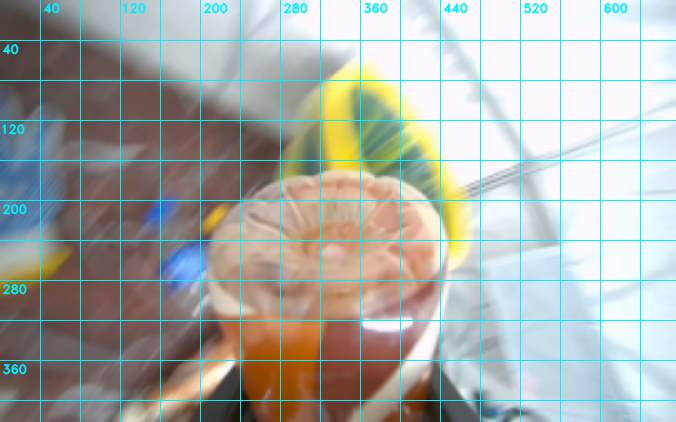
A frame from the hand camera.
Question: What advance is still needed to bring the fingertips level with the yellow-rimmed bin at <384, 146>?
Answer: approx. 37 cm

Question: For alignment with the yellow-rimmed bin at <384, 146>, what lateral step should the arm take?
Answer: right: 9 cm

